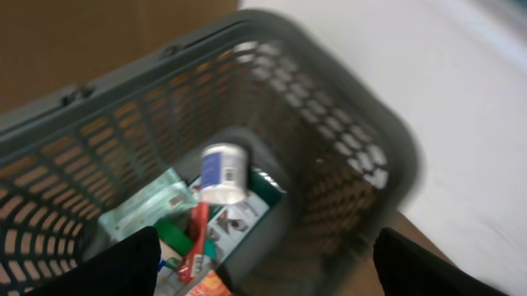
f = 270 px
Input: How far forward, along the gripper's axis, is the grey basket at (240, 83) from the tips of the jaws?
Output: Approx. 37.0 cm.
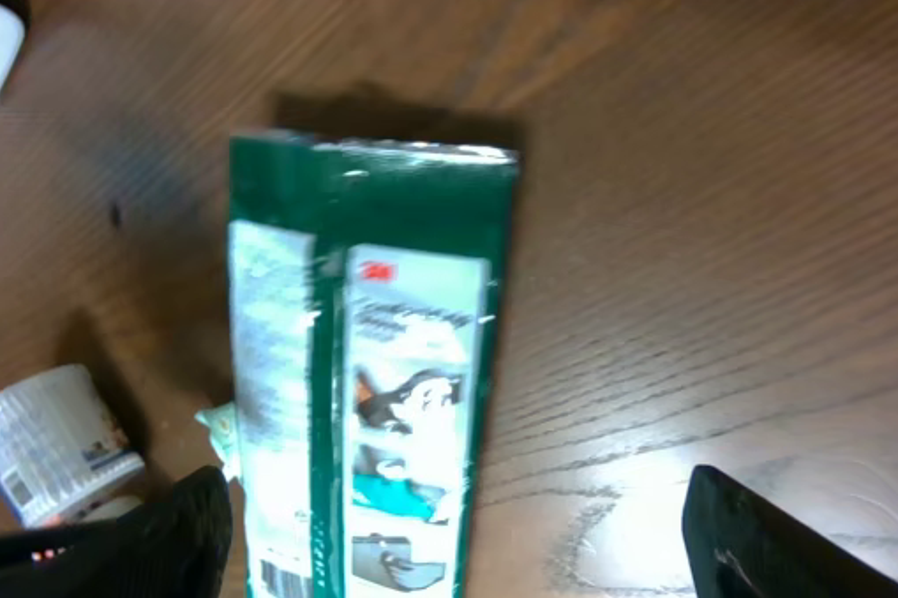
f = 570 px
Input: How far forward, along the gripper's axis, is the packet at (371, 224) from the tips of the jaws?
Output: Approx. 16.6 cm.
